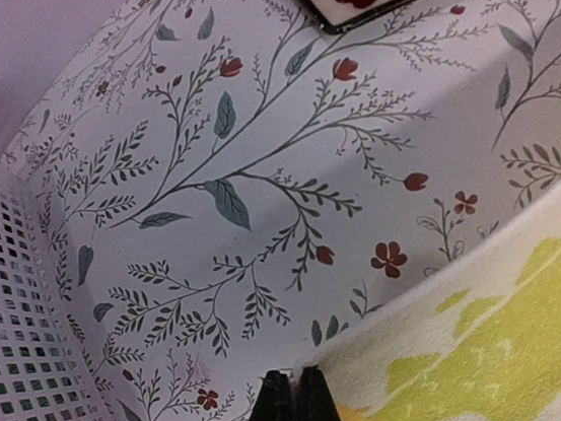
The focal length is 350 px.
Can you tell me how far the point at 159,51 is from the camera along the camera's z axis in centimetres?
23.5

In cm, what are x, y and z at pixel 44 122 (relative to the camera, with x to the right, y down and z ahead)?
(-23.7, -8.7, 28.4)

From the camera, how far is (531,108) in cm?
14.0

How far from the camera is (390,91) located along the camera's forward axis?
16.8cm

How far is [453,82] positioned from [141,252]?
208 millimetres

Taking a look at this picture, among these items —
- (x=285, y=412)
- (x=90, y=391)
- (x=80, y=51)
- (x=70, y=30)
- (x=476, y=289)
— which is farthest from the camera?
(x=80, y=51)

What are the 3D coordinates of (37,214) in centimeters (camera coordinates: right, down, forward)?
(-21.4, 0.4, 25.3)

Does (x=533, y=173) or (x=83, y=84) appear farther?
(x=83, y=84)

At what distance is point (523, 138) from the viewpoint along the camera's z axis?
14.0 centimetres

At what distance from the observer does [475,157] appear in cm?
14.8

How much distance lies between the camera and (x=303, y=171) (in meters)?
0.178

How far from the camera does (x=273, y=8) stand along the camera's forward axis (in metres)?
0.205

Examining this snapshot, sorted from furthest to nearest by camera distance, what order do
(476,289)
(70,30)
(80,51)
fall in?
(80,51)
(70,30)
(476,289)

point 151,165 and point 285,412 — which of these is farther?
point 151,165

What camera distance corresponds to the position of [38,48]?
0.831ft

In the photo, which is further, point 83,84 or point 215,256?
point 83,84

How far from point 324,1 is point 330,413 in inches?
7.75

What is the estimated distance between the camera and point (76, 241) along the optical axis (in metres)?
0.234

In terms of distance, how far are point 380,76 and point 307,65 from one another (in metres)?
0.043

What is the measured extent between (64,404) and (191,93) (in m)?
0.213

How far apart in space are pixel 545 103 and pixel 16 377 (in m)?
0.316

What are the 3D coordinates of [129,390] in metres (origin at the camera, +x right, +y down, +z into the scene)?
(-0.102, 0.120, 0.196)

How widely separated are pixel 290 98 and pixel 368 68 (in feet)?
0.154
